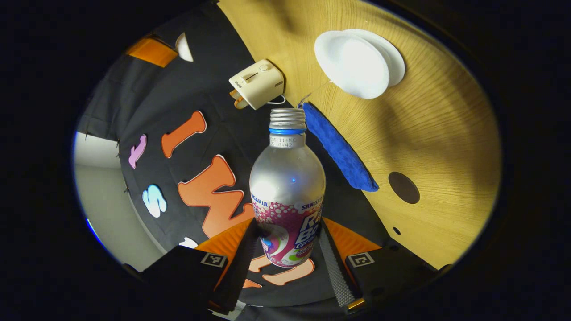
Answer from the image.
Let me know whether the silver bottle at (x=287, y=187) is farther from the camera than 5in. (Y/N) N
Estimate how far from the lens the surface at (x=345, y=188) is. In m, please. I'd say 0.510m.
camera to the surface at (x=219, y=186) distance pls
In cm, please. Maybe 54.3cm.
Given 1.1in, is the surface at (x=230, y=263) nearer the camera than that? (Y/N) N
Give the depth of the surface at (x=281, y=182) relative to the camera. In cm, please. Somewhere near 8.7cm.
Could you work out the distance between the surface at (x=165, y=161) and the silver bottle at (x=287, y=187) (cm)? I'd say 87.8cm.
